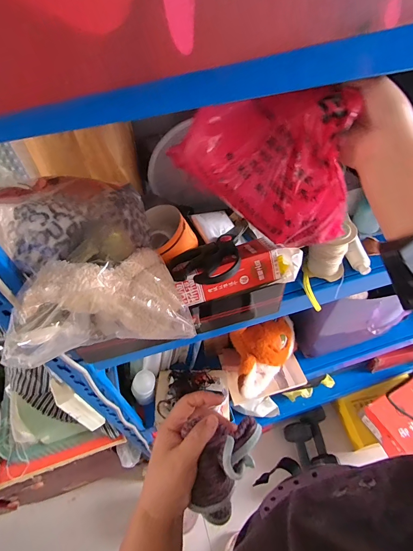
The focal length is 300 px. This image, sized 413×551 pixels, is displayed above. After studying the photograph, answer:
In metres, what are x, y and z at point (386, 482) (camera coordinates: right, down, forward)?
(0.161, 0.185, 0.272)

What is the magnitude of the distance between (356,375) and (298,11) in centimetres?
129.1

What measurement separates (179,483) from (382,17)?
0.382 metres

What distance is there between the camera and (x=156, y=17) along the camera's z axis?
12.4 centimetres

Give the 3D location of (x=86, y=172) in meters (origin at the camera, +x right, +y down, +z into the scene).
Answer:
(-0.178, -0.154, 0.454)

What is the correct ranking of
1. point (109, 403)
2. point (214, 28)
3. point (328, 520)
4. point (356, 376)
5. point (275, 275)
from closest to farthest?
1. point (214, 28)
2. point (328, 520)
3. point (275, 275)
4. point (109, 403)
5. point (356, 376)

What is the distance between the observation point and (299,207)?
313 mm

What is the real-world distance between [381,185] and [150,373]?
25.35 inches

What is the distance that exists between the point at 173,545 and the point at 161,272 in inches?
10.88

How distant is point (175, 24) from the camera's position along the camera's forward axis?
0.128m

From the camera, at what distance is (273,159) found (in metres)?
0.313

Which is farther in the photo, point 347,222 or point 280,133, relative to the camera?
point 347,222

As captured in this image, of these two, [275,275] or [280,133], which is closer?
[280,133]

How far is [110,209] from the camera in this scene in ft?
1.173

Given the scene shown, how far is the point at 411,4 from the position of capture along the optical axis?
16.0cm

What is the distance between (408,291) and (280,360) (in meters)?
0.514

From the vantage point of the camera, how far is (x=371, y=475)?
0.289 meters

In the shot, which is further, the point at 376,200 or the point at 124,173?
the point at 124,173

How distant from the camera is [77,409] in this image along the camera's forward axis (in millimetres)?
530

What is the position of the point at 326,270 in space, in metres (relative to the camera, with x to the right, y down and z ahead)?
(0.195, -0.007, 0.493)

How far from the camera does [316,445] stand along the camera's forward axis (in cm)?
118.8

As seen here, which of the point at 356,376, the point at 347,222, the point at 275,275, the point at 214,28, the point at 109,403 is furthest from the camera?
the point at 356,376

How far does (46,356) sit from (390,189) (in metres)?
0.348
